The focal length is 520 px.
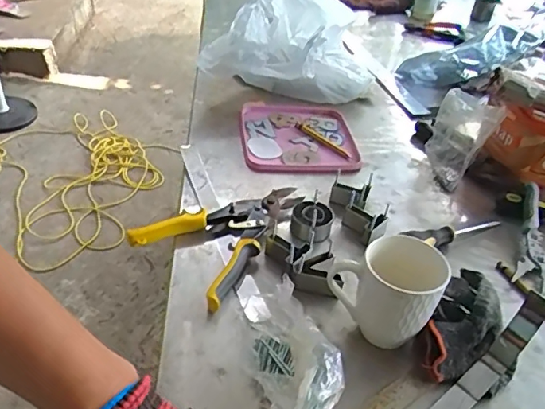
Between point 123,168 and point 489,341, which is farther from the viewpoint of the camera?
point 123,168

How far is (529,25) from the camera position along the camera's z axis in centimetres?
193.9

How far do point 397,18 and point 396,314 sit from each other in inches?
43.62

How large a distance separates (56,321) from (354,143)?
0.647 m

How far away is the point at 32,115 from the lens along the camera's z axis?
2351 millimetres

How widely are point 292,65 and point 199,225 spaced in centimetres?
40.5

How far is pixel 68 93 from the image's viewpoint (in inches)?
97.91

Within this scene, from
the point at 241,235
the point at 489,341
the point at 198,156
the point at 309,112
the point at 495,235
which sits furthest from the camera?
the point at 309,112

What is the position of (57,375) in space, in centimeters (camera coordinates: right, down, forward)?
(-13.4, 10.7, 32.9)

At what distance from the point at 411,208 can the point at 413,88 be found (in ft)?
1.562

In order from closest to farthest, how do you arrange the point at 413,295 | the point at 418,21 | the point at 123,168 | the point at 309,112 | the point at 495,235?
the point at 413,295 < the point at 495,235 < the point at 309,112 < the point at 418,21 < the point at 123,168

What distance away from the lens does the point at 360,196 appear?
0.736 m

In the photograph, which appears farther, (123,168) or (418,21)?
(123,168)

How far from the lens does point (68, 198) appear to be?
1923 millimetres

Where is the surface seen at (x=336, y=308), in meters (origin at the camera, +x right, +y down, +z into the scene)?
(0.075, 0.121, 0.608)

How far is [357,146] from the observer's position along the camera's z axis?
91.4 cm

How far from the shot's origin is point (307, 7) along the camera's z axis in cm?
109.1

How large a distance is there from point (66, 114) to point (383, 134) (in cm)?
180.9

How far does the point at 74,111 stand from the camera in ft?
7.863

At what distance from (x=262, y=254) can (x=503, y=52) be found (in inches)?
35.56

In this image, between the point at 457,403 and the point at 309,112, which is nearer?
the point at 457,403

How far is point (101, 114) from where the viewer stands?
232.2cm

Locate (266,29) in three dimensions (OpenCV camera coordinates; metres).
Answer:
(-0.012, -0.323, 0.968)
